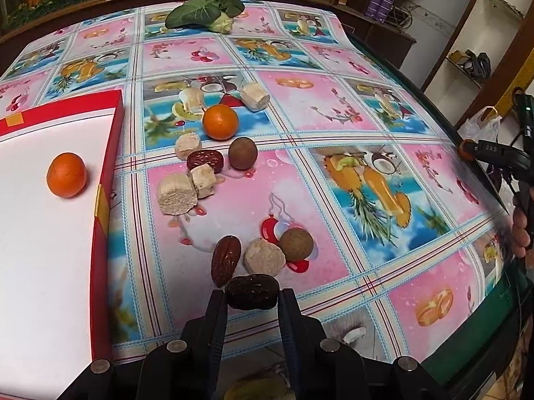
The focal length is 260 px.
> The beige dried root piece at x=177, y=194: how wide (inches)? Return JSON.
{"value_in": 1.0}
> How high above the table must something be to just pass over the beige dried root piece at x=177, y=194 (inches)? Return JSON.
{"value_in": 1.0}
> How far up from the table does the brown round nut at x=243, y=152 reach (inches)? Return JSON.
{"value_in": 0.8}
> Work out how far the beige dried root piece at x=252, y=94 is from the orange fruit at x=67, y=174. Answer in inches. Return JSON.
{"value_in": 7.2}
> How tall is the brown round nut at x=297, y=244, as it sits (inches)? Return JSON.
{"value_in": 0.6}
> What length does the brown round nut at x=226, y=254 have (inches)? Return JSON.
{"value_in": 1.2}
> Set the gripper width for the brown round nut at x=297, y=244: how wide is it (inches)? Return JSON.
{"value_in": 0.8}
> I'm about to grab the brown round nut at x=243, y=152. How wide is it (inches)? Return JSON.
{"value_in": 0.9}
